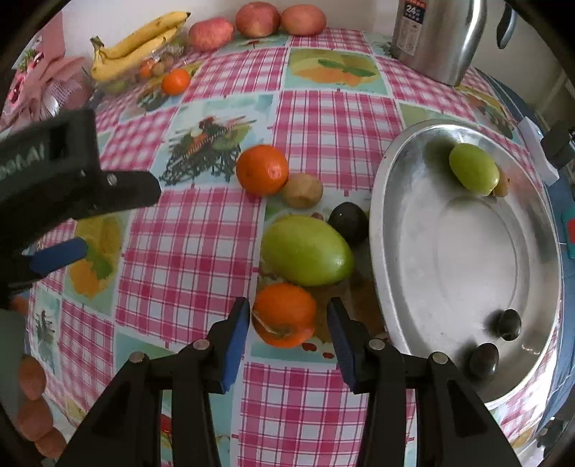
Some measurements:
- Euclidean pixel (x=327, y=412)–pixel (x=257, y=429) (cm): 4.9
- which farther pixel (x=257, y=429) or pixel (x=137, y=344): pixel (x=137, y=344)
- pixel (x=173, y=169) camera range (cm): 17.4
